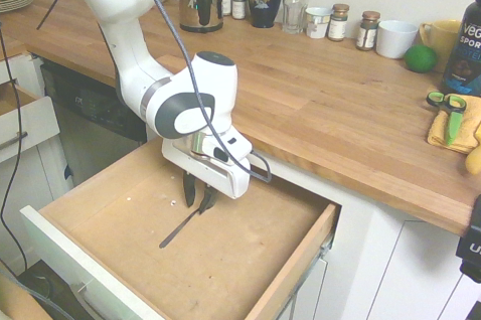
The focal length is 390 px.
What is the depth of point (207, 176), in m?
0.760
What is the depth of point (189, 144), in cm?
72.6
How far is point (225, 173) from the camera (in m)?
0.729
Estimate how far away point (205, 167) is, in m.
0.756
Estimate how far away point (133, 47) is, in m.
0.646
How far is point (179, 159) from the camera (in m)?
0.799
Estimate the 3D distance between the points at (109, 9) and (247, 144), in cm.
35.7
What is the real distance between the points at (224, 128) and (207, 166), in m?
0.092
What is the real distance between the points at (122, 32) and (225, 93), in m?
0.196
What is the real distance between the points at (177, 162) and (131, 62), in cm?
24.4
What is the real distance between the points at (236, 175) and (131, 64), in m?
0.267
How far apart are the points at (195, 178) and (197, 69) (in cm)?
26.0
